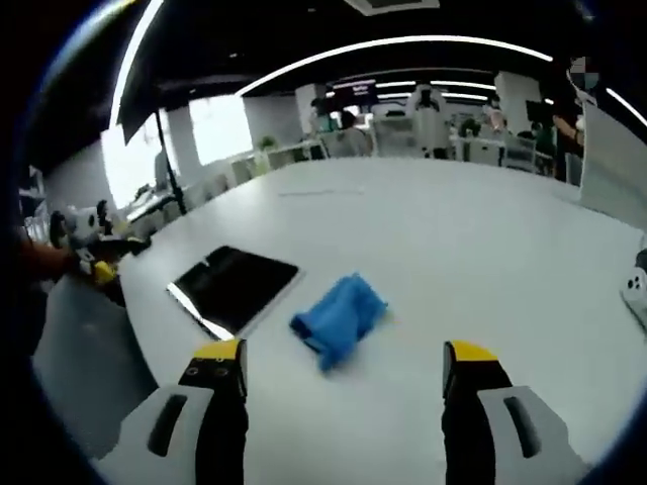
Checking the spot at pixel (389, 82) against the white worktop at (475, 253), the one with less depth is the white worktop at (475, 253).
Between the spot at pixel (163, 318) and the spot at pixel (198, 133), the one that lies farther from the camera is the spot at pixel (198, 133).
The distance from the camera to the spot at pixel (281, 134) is 18.9 feet.
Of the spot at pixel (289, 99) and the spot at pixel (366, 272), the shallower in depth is the spot at pixel (366, 272).
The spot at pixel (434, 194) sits 1.6 feet from the camera.
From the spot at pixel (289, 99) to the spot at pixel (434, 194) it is 23.7 feet.
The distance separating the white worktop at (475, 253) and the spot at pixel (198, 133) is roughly 18.2 feet.
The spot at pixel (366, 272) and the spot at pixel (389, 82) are 19.4 feet apart.
